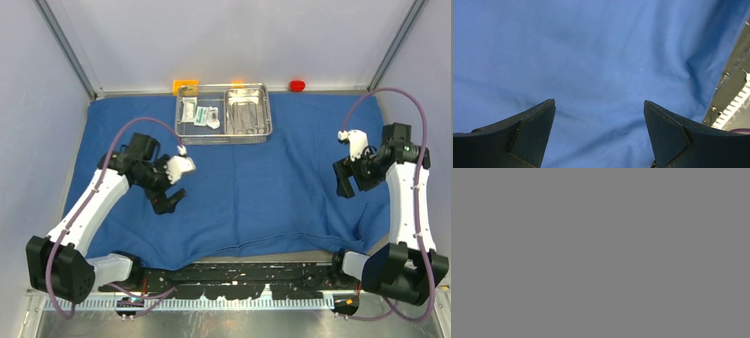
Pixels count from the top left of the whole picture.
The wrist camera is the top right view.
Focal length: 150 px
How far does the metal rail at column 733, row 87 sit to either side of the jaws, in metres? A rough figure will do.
Right 0.25 m.
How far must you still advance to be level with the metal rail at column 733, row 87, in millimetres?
93 mm.
